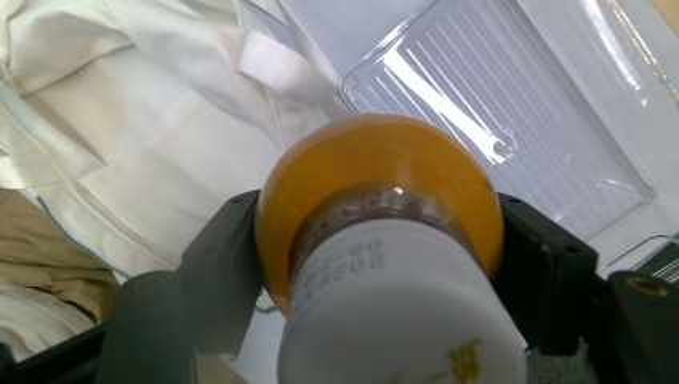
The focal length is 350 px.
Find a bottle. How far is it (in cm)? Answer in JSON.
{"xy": [378, 220], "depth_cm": 6.6}
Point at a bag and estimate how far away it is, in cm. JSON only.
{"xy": [160, 100], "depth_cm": 30.4}
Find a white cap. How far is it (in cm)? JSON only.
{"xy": [399, 319], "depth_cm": 5.1}
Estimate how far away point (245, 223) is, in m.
0.088
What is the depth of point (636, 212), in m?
0.313
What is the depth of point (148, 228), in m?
0.287
